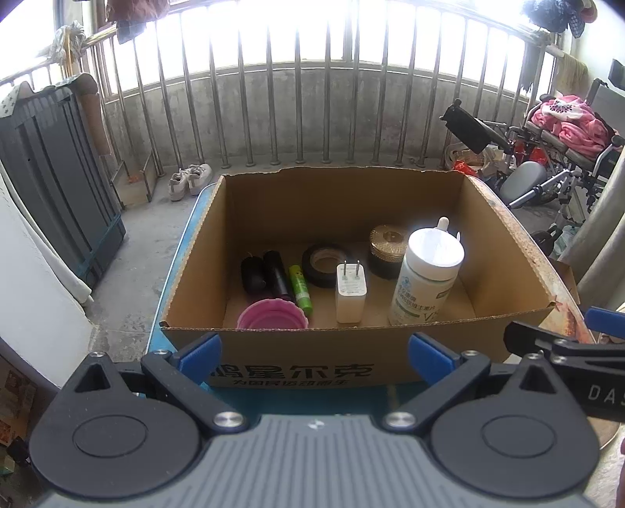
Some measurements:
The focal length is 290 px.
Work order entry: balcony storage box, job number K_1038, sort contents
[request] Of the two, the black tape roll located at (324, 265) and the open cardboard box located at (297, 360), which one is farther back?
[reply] The black tape roll.
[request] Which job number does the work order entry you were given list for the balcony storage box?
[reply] K_1038
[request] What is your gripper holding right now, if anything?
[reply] Nothing; it is empty.
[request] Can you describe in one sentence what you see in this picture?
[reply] An open cardboard box holding a white bottle, a white charger plug, rolls of tape and other small items sits in front of a gripper on a balcony with a metal railing.
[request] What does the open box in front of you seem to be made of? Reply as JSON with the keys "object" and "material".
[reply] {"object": "open box", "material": "cardboard"}
